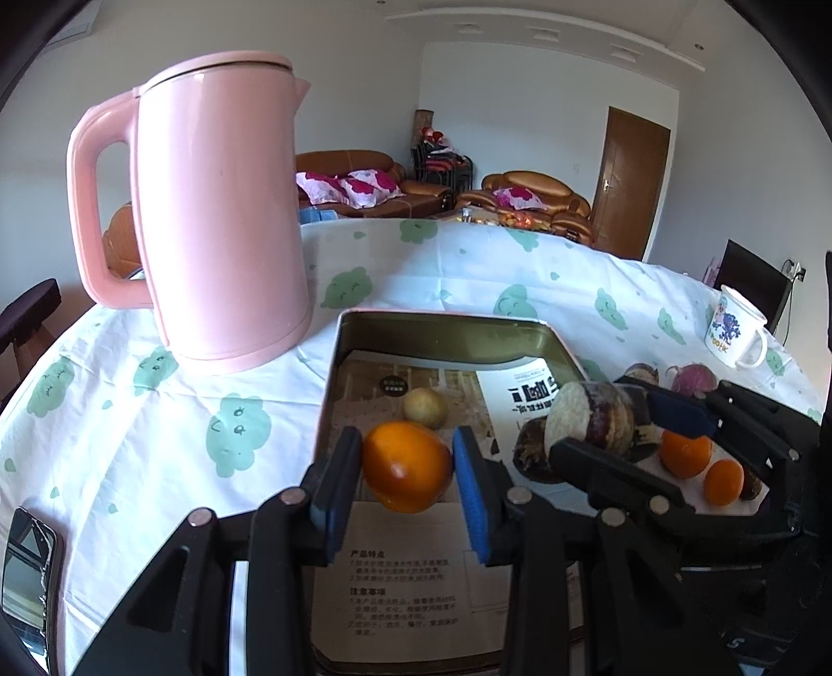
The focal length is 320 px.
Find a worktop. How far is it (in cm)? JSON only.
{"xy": [156, 416], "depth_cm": 17.0}
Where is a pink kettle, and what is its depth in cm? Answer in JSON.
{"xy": [219, 208], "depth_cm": 16.0}
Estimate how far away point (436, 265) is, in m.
0.335
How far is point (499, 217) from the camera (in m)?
1.981
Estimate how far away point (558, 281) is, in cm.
35.4
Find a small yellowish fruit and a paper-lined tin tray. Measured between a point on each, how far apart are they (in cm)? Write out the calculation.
Small yellowish fruit: pixel (425, 408), depth ≈ 17.6 cm
Paper-lined tin tray: pixel (447, 333), depth ≈ 22.5 cm
Difference in the image plane ≈ 4.9 cm
Depth difference = 22.5 − 17.6 = 4.9 cm
Total distance = √(difference in the image plane² + depth difference²) = √(4.9² + 4.9²) = 6.9 cm
